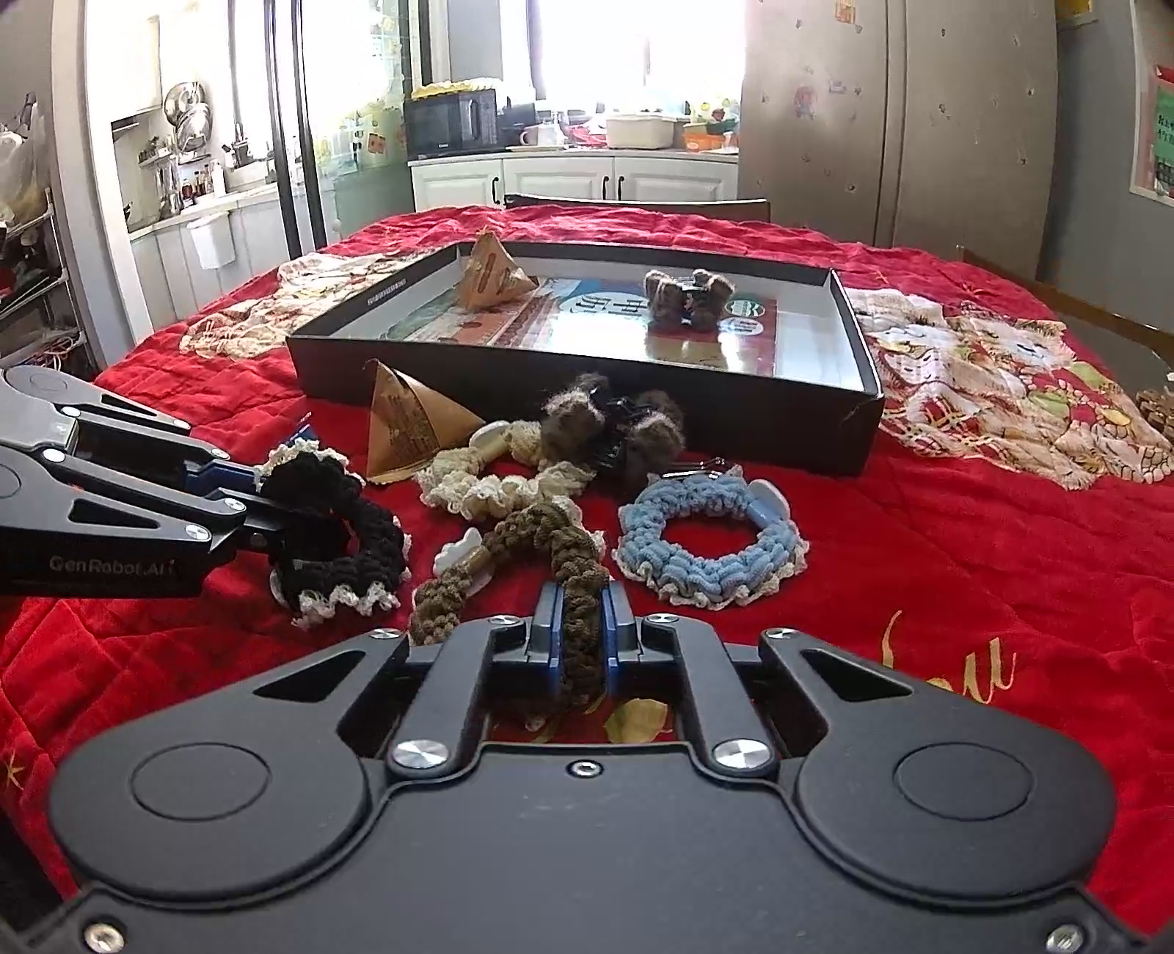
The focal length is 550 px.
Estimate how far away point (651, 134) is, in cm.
174.3
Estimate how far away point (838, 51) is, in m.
1.000
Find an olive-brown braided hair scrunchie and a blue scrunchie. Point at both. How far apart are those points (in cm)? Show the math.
Olive-brown braided hair scrunchie: pixel (540, 528), depth ≈ 17.2 cm
Blue scrunchie: pixel (682, 577), depth ≈ 17.4 cm
Gap in the image plane ≈ 4.9 cm
Depth gap = 17.4 - 17.2 = 0.2 cm
Total distance = √(gap in the image plane² + depth gap²) = √(4.9² + 0.2²) = 4.9 cm
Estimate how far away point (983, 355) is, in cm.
34.0
